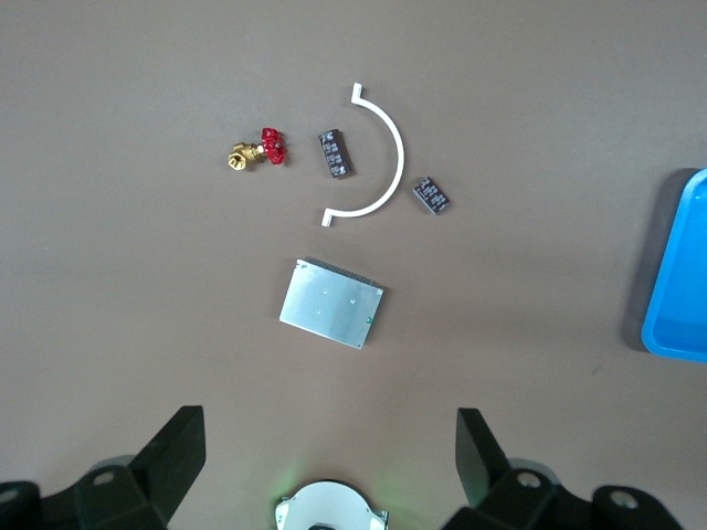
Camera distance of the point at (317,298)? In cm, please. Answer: roughly 62 centimetres
